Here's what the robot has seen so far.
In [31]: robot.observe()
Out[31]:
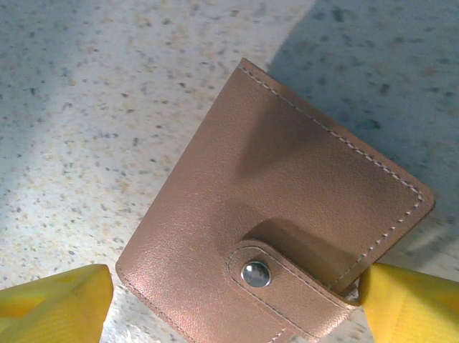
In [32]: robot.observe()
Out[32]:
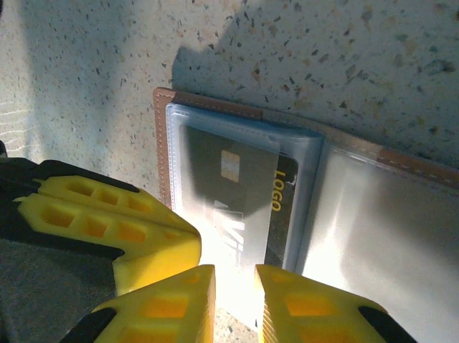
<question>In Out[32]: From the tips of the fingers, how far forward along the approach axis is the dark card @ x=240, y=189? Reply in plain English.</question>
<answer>The approach depth from the fingertips to the dark card @ x=240, y=189 is about 2.3 centimeters.</answer>
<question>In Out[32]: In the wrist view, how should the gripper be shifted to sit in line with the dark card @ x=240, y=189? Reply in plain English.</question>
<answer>Centering the claw on the dark card @ x=240, y=189 means moving it 0.2 centimeters right and 2.1 centimeters up.</answer>
